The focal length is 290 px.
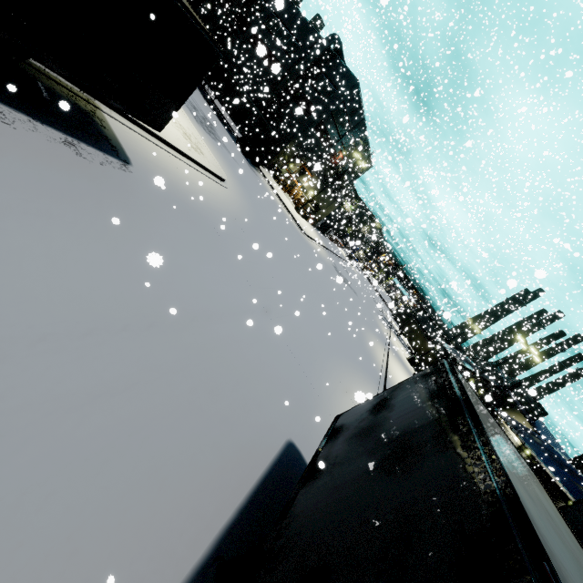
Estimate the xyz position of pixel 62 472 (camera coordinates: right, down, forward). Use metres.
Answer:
(-2.63, 2.07, 3.34)

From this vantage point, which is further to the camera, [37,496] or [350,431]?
[350,431]

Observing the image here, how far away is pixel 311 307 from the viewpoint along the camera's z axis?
1658cm

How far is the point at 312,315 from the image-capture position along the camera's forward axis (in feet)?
52.1

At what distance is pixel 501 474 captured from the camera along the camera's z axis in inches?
94.5

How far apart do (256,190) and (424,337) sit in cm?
3796

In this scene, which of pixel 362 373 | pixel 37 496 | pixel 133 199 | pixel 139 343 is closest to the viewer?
pixel 37 496

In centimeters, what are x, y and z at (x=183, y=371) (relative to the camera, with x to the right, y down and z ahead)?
(-215, 159, 580)

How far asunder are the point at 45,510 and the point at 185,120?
1955 cm

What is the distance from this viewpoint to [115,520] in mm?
3469

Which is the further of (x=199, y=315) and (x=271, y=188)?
(x=271, y=188)

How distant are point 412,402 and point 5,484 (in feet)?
17.3

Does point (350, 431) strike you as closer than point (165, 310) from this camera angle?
Yes

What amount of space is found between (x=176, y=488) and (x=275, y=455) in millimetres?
2723

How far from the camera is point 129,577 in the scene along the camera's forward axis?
10.7 ft

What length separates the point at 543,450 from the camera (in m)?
29.5

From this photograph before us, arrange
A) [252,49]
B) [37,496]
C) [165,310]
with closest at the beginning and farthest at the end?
[37,496] < [165,310] < [252,49]

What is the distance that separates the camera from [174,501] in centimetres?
416

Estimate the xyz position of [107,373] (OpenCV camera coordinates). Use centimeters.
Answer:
(-283, 126, 447)

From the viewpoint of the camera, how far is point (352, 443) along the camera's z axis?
477 cm

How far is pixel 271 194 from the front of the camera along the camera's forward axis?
3033cm

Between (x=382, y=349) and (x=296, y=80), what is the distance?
34870 mm

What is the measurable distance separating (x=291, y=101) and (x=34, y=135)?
3814 cm
